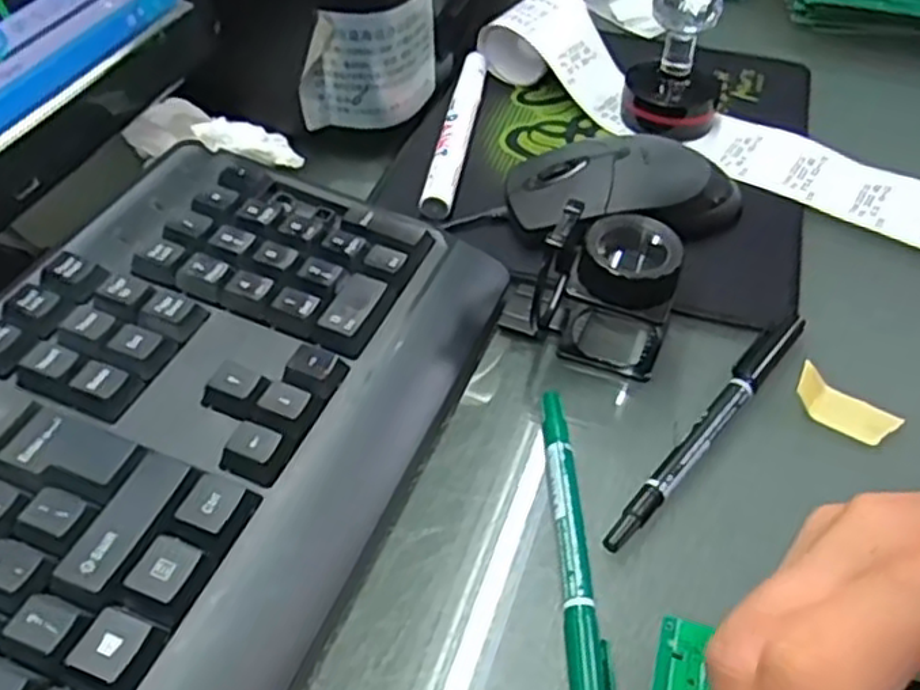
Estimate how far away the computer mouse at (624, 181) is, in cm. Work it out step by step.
Edges: (505, 185), (738, 188)
Physical size across the view ≈ 11.0 cm
Apparent size = √((738 − 505)² + (188 − 185)²) = 233 px
Focal length ≈ 830 px
Distance from the camera = focal length × physical size ÷ apparent size = 830 × 11.0 ÷ 233 = 39.2 cm
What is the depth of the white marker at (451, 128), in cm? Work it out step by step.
Edges: (480, 53), (430, 220)
Physical size across the view ≈ 9.3 cm
Apparent size = √((480 − 430)² + (220 − 53)²) = 174 px
Distance from the camera = focal length × physical size ÷ apparent size = 830 × 9.3 ÷ 174 = 44.4 cm
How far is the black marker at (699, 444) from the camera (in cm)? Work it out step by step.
Edges: (794, 318), (607, 551)
Physical size across the view ≈ 11.6 cm
Apparent size = √((794 − 607)² + (551 − 318)²) = 299 px
Distance from the camera = focal length × physical size ÷ apparent size = 830 × 11.6 ÷ 299 = 32.2 cm
